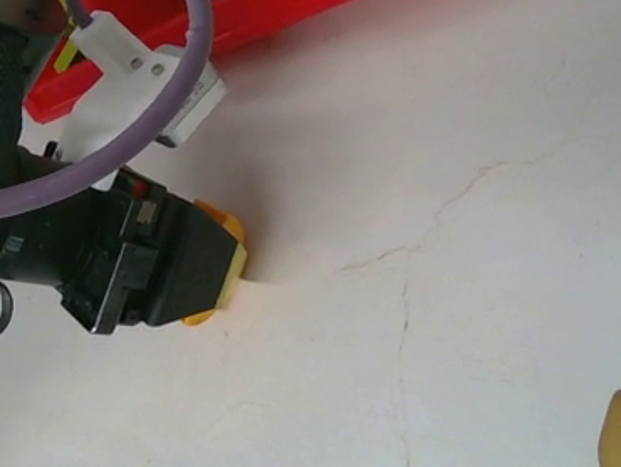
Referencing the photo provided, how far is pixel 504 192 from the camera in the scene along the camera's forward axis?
284 millimetres

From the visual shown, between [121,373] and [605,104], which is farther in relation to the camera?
[121,373]

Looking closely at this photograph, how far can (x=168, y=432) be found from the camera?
37.8cm

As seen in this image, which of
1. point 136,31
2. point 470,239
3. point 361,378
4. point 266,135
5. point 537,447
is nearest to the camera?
point 537,447

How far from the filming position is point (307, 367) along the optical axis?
32.9 cm

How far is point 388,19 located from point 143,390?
0.256 m

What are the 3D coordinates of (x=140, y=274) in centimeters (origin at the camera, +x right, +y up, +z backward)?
(-7.4, -1.8, -28.3)

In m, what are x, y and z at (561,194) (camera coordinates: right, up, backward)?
(0.100, 0.016, -0.269)

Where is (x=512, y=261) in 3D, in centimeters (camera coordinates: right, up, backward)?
(8.2, -1.1, -27.6)

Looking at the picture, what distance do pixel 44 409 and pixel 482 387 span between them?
0.318m

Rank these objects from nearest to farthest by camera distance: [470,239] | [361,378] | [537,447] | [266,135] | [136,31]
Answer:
[537,447]
[470,239]
[361,378]
[266,135]
[136,31]

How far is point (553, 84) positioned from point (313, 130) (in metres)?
0.126

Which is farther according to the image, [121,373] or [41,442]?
[41,442]

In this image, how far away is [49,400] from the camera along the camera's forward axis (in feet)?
1.494

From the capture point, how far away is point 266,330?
1.143 ft

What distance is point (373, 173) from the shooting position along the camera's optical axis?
0.325 meters

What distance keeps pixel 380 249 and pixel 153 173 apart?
0.612 feet

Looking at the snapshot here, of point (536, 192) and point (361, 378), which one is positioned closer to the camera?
point (536, 192)

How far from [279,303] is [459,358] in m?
0.101

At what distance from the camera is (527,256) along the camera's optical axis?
0.894 ft

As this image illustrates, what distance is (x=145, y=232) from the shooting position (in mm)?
284

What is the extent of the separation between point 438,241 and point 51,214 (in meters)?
0.167

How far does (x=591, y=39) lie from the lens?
0.893ft
